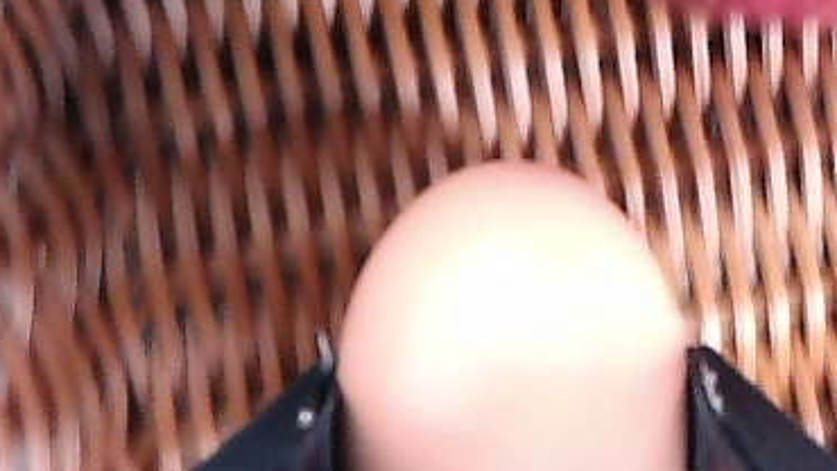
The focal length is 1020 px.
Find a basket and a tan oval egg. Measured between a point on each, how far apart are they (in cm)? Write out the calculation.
Basket: at (84, 198), depth ≈ 14.1 cm
Tan oval egg: at (512, 343), depth ≈ 10.8 cm
Difference in the image plane ≈ 6.0 cm
Depth difference = 14.1 - 10.8 = 3.3 cm
Straight-line distance = √(difference in the image plane² + depth difference²) = √(6.0² + 3.3²) = 6.8 cm
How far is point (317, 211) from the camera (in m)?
0.15
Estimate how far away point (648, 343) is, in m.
0.11
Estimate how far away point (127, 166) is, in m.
0.14
